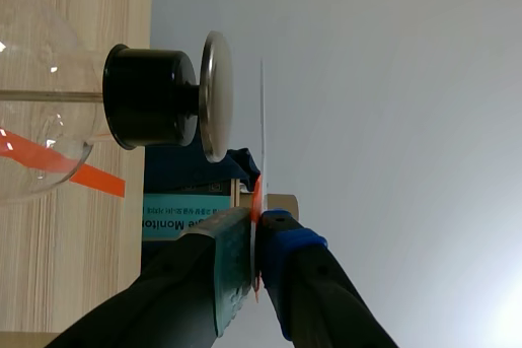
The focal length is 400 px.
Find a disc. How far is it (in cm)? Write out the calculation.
Position in the image: (215, 95)
Edge pixels: (216, 31), (216, 161)
Span in pixels = 161 − 31 = 130 px
Physical span ≈ 4.7 cm
Distance from the camera = focal length × physical span / span in pixels = 400 × 4.7 / 130 = 14.5 cm
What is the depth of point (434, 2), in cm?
85.6
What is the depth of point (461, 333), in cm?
157.4
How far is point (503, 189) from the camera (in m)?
1.124
